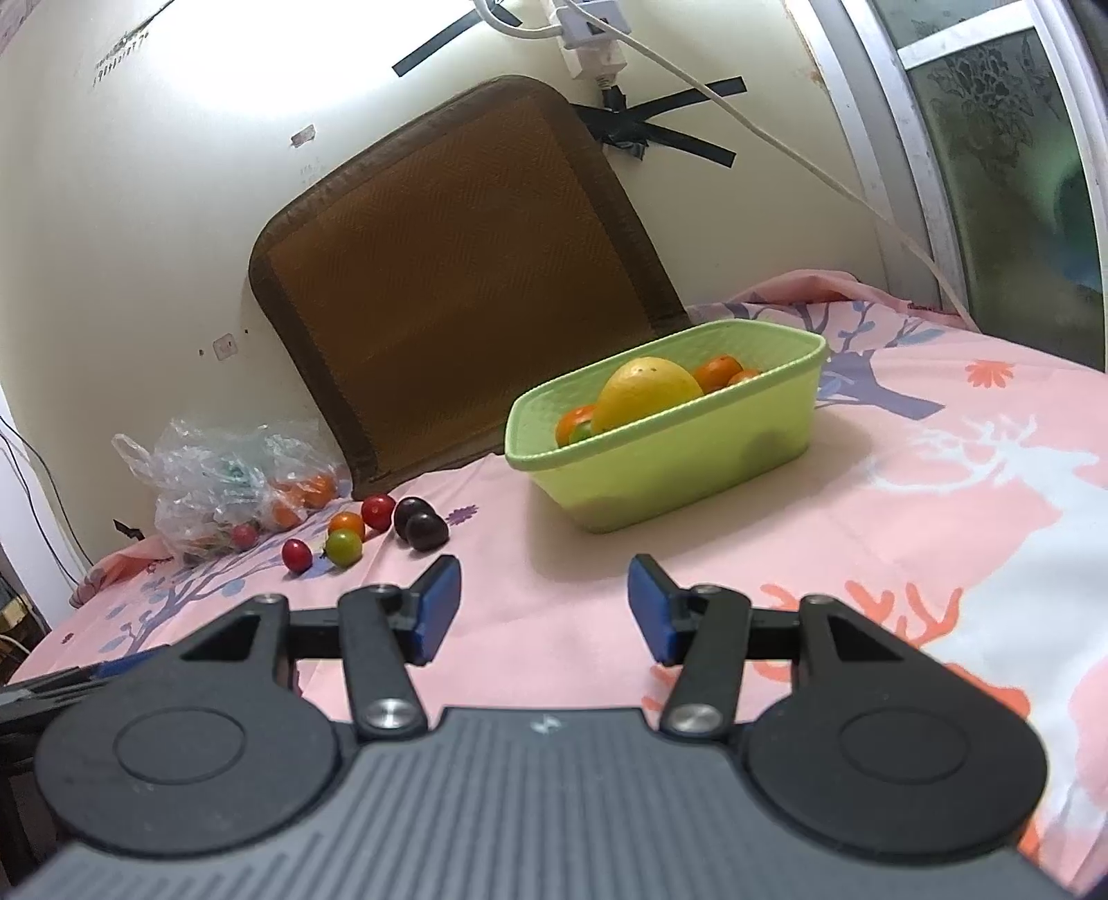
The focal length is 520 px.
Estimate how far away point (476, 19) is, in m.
0.408
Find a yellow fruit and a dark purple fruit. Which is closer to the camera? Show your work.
Yellow fruit: at (648, 385), depth ~ 25.3 cm
Dark purple fruit: at (429, 532), depth ~ 31.7 cm
Depths: 25.3 < 31.7
Closer to the camera: yellow fruit
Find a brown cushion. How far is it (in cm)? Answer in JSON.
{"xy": [478, 257], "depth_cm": 48.2}
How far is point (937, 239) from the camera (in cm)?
40.5
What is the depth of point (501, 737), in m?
0.053
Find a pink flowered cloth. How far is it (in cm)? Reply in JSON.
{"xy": [944, 501], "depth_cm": 16.2}
